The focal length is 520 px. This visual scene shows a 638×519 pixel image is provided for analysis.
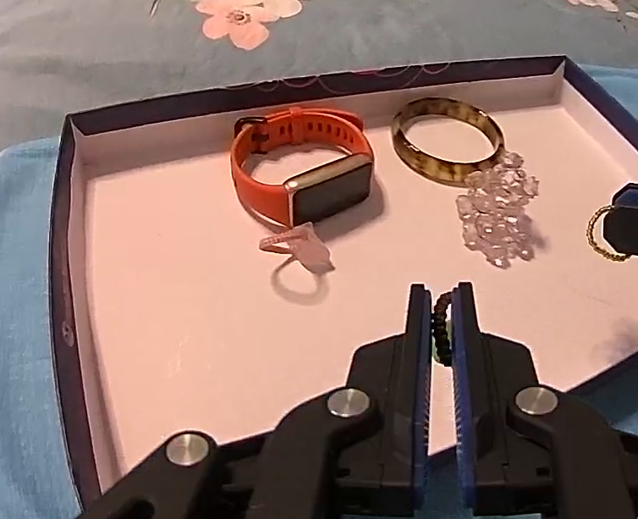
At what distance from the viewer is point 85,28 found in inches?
15.91

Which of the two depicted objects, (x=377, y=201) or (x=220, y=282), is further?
(x=377, y=201)

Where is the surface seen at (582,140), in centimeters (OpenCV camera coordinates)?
(15.9, -7.0, 28.2)

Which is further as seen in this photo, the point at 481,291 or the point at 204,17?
the point at 204,17

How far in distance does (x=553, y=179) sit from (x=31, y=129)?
1.216ft

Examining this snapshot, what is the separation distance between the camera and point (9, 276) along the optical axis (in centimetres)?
19.9

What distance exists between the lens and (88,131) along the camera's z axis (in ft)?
0.753

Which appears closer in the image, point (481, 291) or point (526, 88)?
point (481, 291)

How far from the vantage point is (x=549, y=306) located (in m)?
0.208

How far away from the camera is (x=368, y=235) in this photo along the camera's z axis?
22.8 cm

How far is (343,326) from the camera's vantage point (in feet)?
0.655

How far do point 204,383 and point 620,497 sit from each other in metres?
0.149

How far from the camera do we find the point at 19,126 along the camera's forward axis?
35.2 cm

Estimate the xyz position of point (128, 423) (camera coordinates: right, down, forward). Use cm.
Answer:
(-6.9, 5.9, 17.0)

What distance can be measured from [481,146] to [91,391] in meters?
0.226

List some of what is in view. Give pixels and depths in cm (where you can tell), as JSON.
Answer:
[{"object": "tray", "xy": [94, 214], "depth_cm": 22.5}, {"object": "dark beaded bracelet", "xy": [441, 322]}]

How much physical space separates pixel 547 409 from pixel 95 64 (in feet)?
1.403

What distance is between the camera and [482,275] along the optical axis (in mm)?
216
